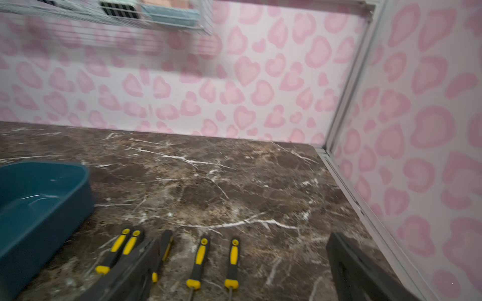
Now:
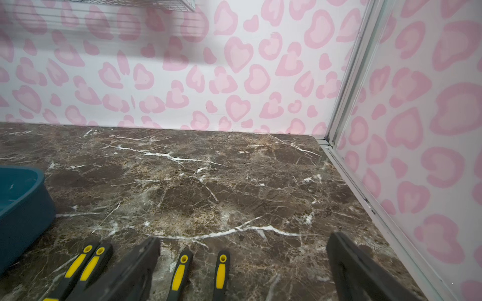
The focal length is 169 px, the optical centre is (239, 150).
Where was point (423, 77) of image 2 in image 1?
[404, 99]
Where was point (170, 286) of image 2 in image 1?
[194, 261]
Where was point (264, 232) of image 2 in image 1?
[268, 224]
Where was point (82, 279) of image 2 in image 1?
[124, 253]
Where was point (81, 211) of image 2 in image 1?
[114, 202]
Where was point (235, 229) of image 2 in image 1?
[244, 221]
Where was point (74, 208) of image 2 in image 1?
[108, 199]
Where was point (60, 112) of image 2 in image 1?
[83, 116]
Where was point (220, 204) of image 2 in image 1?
[230, 200]
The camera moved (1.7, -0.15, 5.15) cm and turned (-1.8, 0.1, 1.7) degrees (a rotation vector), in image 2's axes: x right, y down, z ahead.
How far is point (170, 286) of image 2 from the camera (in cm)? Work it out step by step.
In image 1: (194, 261)
Lens distortion: small, but non-square pixels can throw off triangulation
Estimated depth ≈ 17.9 cm
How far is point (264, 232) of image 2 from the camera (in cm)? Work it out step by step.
In image 1: (268, 224)
Lens distortion: small, but non-square pixels can throw off triangulation
Estimated depth ≈ 24.8 cm
